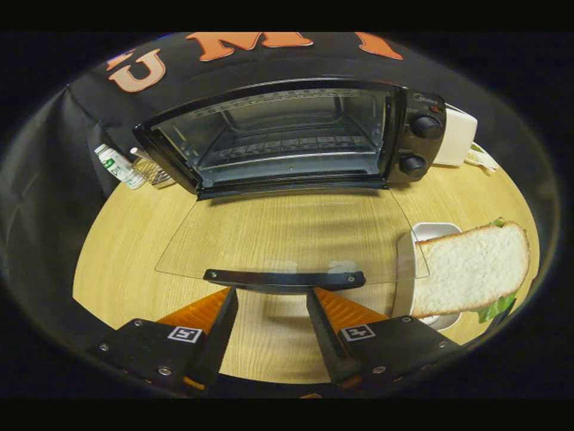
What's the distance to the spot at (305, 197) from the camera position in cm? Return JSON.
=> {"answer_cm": 29.2}
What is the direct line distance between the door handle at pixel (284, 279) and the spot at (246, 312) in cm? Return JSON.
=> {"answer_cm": 10.7}
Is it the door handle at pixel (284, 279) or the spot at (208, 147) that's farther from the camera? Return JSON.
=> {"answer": "spot at (208, 147)"}
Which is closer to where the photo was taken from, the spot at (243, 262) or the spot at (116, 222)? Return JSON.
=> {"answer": "spot at (243, 262)"}
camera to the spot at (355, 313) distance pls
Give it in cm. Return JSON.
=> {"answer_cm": 9.6}
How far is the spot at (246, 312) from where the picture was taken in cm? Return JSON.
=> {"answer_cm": 20.8}
